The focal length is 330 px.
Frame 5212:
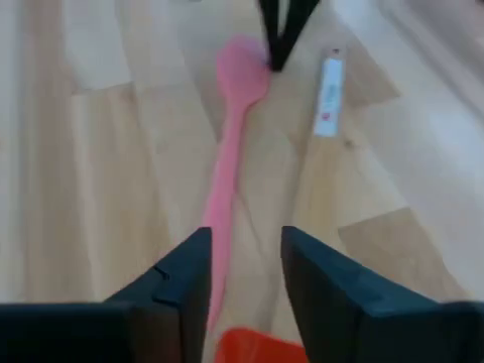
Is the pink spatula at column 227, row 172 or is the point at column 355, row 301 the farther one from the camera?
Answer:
pink spatula at column 227, row 172
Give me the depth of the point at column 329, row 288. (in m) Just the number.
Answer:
0.071
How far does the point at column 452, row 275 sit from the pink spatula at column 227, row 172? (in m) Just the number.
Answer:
0.130
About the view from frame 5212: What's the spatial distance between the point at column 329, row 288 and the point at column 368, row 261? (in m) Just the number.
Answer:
0.114
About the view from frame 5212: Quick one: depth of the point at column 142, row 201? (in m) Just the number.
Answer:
0.184
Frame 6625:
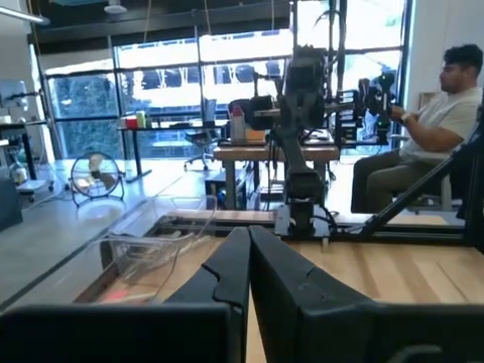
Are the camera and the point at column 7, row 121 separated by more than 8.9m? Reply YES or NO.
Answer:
NO
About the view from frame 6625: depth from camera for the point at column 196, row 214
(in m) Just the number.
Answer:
0.908
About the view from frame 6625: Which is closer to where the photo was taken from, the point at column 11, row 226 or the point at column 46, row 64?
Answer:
point at column 11, row 226
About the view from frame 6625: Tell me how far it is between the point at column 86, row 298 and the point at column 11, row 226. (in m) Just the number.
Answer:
3.303
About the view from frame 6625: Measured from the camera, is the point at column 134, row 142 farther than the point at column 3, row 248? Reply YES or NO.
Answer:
YES
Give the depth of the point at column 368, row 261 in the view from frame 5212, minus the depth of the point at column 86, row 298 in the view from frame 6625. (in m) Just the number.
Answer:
-0.380
